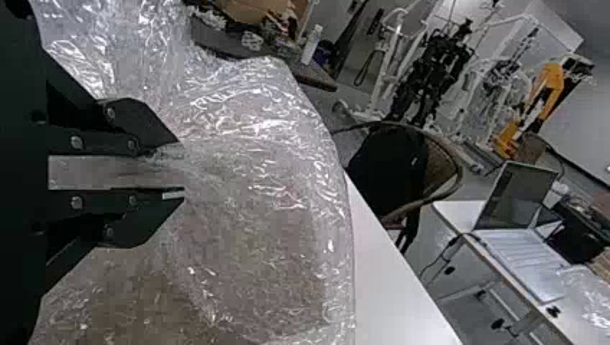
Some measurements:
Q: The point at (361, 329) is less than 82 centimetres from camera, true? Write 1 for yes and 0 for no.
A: 1
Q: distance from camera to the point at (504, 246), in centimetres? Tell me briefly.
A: The depth of the point at (504, 246) is 92.5 centimetres.
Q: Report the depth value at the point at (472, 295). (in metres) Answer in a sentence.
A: The range from the camera to the point at (472, 295) is 1.891 metres.
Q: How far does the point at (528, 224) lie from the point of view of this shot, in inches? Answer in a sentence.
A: The estimated depth of the point at (528, 224) from the camera is 44.0 inches.
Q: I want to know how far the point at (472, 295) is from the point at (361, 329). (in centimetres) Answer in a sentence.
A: The estimated distance from the point at (361, 329) to the point at (472, 295) is 187.2 centimetres.
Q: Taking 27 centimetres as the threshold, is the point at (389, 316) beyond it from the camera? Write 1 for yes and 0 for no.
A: 1
